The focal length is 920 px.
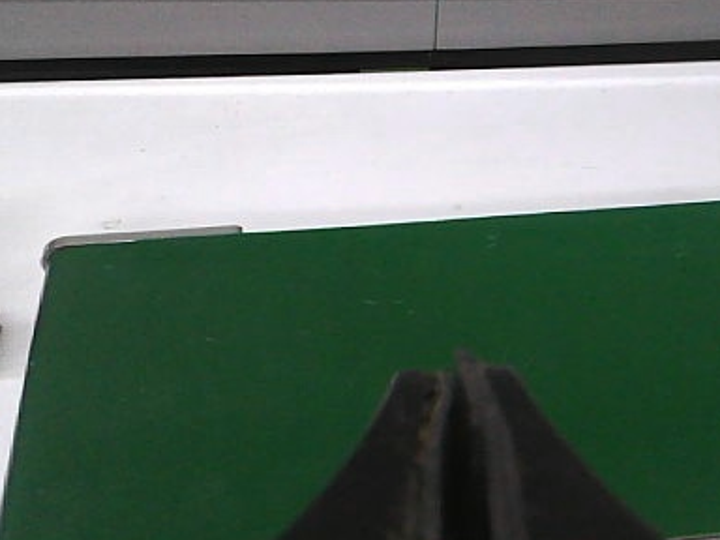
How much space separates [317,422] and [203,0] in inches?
11.47

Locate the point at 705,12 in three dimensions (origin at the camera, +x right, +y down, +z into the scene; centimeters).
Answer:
(21.5, -16.0, 54.9)

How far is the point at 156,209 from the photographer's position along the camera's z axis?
49.6 cm

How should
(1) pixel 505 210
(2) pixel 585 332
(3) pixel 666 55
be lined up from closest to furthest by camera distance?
(2) pixel 585 332 → (1) pixel 505 210 → (3) pixel 666 55

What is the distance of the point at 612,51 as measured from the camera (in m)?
0.57

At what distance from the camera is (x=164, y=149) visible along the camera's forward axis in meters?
0.53

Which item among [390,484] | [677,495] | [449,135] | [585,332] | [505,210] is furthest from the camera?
[449,135]

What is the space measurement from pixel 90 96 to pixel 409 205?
8.04 inches

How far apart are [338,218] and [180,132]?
112mm

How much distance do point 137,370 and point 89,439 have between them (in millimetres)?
30

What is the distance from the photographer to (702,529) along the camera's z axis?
1.004 feet

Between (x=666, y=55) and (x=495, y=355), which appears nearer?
(x=495, y=355)

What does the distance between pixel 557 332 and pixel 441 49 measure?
266 mm

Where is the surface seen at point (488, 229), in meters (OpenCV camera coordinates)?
(0.055, -0.017, 0.391)

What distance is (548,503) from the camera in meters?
0.08

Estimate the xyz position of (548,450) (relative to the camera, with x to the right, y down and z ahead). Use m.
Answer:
(0.019, 0.018, 0.092)

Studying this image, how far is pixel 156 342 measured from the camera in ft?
1.19

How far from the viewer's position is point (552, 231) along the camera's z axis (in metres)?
0.39

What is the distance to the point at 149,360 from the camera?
356 millimetres

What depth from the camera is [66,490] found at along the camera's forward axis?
325mm

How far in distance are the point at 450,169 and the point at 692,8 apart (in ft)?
0.62

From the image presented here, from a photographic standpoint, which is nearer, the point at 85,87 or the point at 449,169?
the point at 449,169
